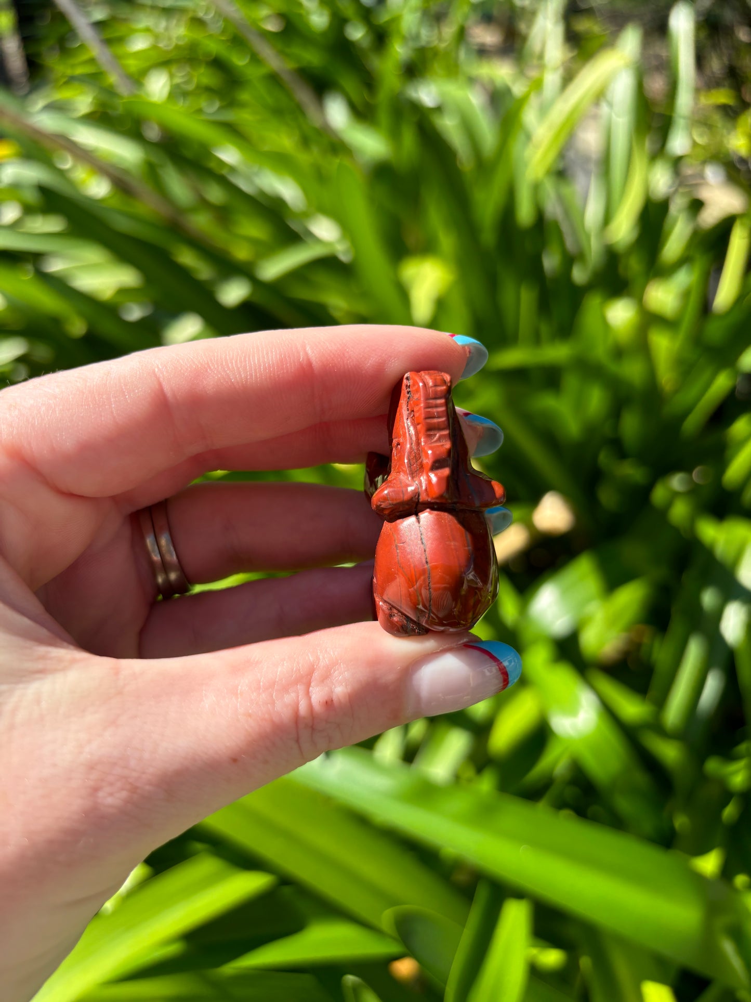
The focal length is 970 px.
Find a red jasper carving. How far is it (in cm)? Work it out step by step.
Pixel: (430, 516)
Edge pixels: (422, 374), (436, 628)
Apparent span = √((436 - 422)² + (628 - 374)²) = 254 px
Actual span ≈ 3.6 cm
Distance from the camera = focal length · actual span / apparent span = 970 · 3.6 / 254 = 13.7 cm
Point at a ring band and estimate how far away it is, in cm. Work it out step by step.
Pixel: (162, 551)
Edge pixels: (151, 505), (174, 594)
Apparent span = √((174 - 151)² + (594 - 505)²) = 92 px
Actual span ≈ 1.7 cm
Distance from the camera = focal length · actual span / apparent span = 970 · 1.7 / 92 = 17.9 cm
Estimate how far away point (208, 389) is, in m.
0.160
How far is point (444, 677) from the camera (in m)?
0.136
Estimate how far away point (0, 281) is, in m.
0.237
